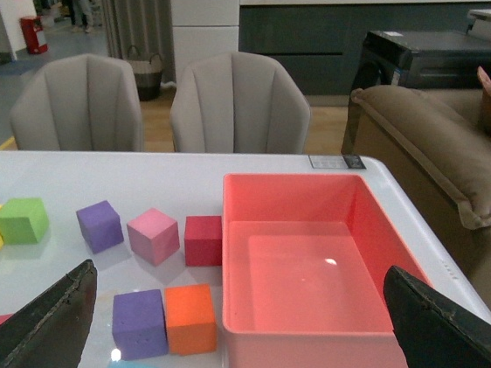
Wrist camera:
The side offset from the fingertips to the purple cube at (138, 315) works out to 3.9 inches to the left.
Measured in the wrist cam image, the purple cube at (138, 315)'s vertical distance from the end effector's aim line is 10.7 inches down.
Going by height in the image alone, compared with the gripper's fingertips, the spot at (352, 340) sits lower.
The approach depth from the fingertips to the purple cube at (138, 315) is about 8.8 inches.
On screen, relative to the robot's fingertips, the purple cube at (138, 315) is lower.
